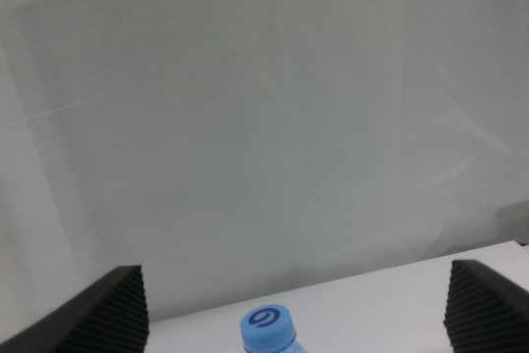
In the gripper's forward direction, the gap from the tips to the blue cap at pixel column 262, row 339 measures 11.4 centimeters.
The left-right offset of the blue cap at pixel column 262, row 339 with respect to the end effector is 1.8 centimeters to the left.
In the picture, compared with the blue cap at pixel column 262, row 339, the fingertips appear higher.
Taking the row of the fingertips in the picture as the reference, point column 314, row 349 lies below it.
